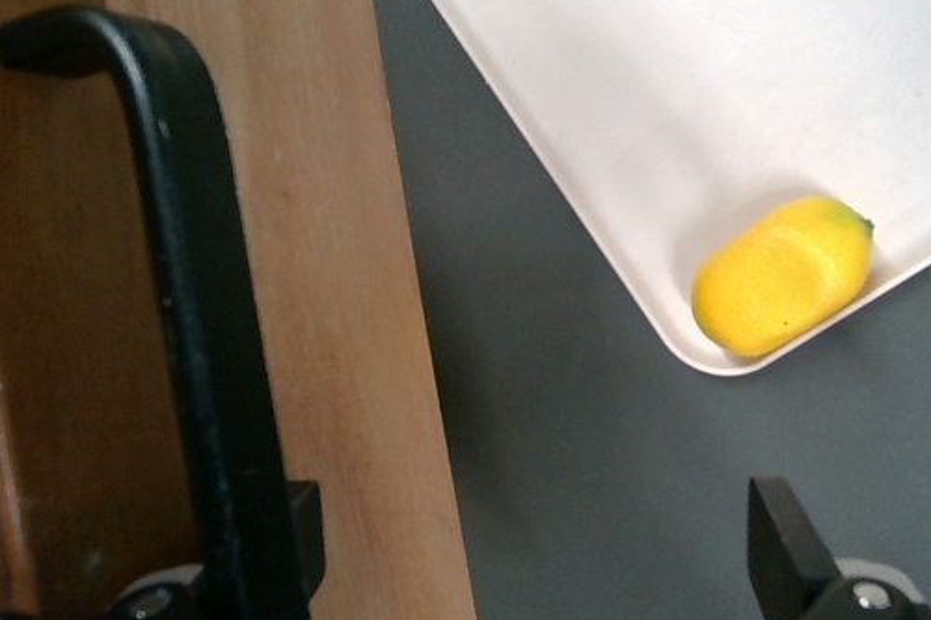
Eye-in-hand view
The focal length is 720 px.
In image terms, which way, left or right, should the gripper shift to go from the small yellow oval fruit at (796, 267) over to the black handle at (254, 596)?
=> left
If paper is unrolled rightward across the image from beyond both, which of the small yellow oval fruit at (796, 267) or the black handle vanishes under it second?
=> the small yellow oval fruit
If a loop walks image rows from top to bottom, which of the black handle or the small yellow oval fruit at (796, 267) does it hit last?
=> the black handle
